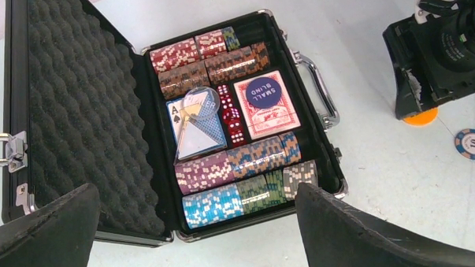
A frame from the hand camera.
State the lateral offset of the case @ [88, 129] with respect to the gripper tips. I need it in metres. 0.108m to the left
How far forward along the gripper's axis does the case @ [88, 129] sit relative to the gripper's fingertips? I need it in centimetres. ~14.7cm
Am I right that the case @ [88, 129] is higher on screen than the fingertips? yes
